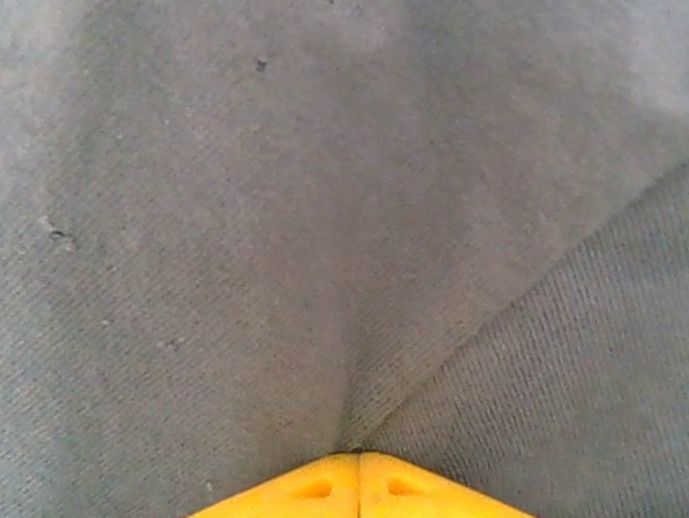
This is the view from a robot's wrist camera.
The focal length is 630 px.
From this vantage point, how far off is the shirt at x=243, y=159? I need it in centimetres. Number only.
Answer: 9
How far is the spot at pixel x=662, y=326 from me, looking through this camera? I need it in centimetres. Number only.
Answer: 9
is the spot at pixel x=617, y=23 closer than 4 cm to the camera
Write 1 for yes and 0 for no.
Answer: 0
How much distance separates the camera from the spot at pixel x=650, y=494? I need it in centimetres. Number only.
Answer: 9
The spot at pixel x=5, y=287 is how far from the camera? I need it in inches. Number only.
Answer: 4
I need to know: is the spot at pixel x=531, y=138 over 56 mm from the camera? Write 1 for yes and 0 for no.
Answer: 1
